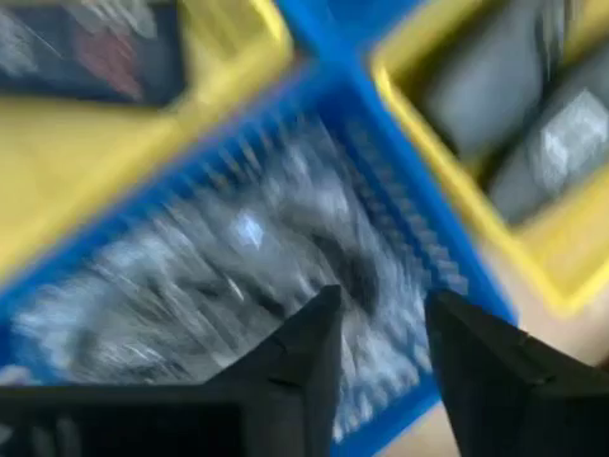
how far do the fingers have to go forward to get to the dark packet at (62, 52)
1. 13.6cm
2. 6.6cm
2.
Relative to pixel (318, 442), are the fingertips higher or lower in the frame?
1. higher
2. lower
1.
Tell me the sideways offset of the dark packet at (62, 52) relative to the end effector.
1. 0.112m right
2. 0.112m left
2.
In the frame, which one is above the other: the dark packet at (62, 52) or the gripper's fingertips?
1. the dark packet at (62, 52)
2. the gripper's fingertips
1.
